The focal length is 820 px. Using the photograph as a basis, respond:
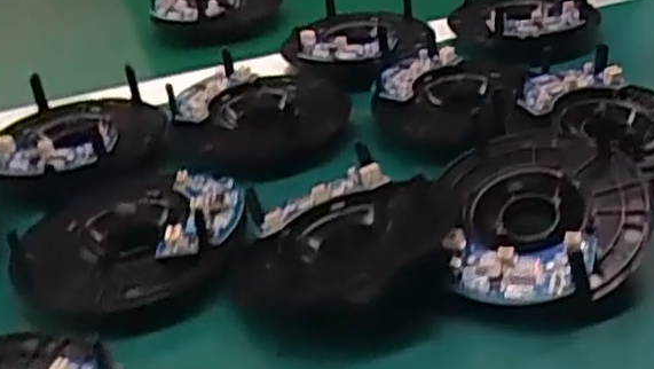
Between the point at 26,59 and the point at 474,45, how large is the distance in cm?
36.3

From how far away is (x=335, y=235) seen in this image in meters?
0.365

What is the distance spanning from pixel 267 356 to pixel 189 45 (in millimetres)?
369

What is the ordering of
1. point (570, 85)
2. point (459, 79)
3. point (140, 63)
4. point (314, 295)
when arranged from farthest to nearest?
point (140, 63), point (459, 79), point (570, 85), point (314, 295)

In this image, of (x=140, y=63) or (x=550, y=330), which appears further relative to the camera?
(x=140, y=63)

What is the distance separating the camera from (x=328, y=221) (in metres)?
0.376

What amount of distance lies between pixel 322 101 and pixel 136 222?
0.143 metres

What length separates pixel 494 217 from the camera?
36.5 centimetres

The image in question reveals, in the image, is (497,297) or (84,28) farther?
(84,28)

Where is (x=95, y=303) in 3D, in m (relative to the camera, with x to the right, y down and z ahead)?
(-0.094, 0.048, 0.344)

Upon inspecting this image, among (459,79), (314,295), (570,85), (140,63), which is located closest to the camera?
(314,295)

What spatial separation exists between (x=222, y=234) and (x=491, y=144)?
0.131 meters

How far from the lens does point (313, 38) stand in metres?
0.533

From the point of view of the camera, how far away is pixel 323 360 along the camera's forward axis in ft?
1.038

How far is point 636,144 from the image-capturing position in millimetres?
399

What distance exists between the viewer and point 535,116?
1.376ft

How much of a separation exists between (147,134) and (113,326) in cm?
16.2

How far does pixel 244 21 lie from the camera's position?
2.099ft

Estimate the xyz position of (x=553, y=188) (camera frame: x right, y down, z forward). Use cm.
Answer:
(10.1, 0.2, 36.0)

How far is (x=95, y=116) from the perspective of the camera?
0.498 meters

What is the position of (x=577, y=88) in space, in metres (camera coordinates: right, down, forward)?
(0.136, -0.052, 0.435)

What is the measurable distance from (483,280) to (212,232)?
0.118 meters

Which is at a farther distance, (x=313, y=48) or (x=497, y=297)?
(x=313, y=48)
